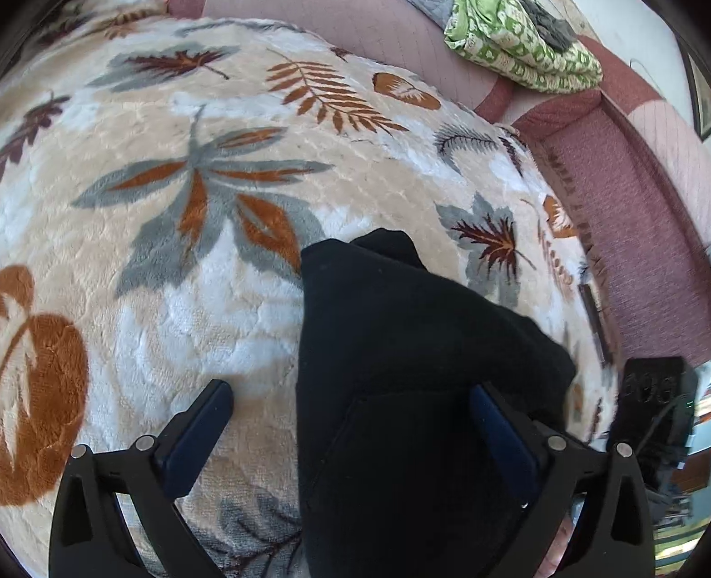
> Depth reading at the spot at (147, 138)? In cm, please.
approximately 12.7 centimeters
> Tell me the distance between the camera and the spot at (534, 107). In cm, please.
approximately 51.5 centimeters
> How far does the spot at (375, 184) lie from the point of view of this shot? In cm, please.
approximately 20.8 centimeters
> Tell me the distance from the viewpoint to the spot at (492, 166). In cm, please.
approximately 35.9 centimeters
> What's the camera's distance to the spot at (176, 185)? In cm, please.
approximately 12.9 centimeters
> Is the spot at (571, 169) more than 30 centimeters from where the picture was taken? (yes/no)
yes
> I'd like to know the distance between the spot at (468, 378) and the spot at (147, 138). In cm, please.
approximately 23.6 centimeters
